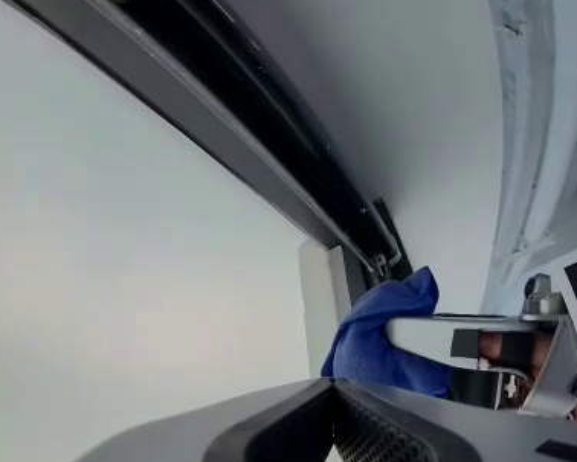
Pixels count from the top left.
Which one is more distant from the lens: the surface at 472,282 or the cloth seen at 377,327?
A) the surface at 472,282
B) the cloth seen at 377,327
Answer: A)
i need the depth for the surface at 458,243
A) 76.0 centimeters
B) 53.1 centimeters
Answer: B)
What's the distance from my viewpoint to the surface at 298,226?
A) 20.3 centimeters
B) 12.5 centimeters
C) 32.9 centimeters
Answer: C)
How much distance separates the camera from the surface at 423,197?
A) 26.1 centimeters
B) 41.6 centimeters
Answer: B)
what is distance of the surface at 322,141 to the camera
A) 19.5 centimeters
B) 13.5 centimeters
Answer: A)
The surface at 448,246 vs the surface at 229,121: is the first one farther from the camera?
A) Yes
B) No
Answer: A)
Tell me how far it is between the surface at 423,197 and the cloth seen at 377,327.
A) 15.4 centimeters
B) 23.6 centimeters
C) 36.0 centimeters
Answer: C)
